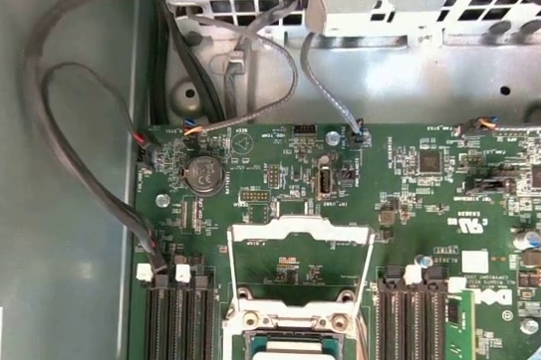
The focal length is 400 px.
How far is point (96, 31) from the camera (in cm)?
17.9
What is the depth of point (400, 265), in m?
0.209
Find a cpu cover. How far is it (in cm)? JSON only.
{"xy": [297, 229], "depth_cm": 16.4}
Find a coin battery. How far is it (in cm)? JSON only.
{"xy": [202, 171], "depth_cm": 21.6}
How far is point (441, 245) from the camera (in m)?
0.209
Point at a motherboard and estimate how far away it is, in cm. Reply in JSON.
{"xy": [405, 191], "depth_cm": 21.3}
